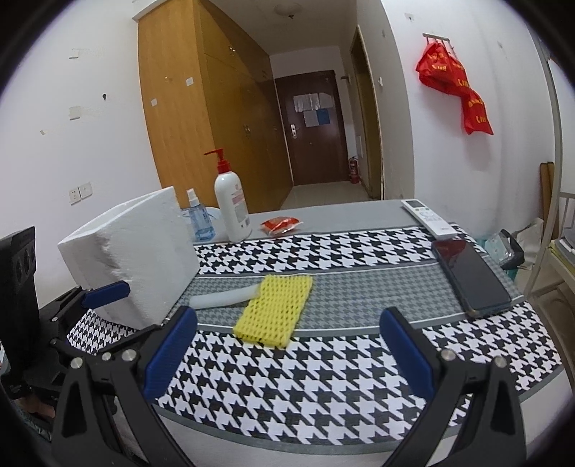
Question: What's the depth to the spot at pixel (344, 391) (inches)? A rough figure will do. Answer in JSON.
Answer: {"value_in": 6}

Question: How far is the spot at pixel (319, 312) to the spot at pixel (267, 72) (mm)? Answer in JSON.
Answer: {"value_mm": 3772}

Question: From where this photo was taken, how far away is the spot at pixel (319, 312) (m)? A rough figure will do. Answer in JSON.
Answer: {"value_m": 0.25}

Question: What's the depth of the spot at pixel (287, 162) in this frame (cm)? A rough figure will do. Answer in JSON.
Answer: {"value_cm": 364}

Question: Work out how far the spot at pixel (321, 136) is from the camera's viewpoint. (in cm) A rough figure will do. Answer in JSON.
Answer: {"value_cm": 346}

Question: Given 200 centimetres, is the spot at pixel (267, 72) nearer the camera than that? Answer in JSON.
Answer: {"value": false}

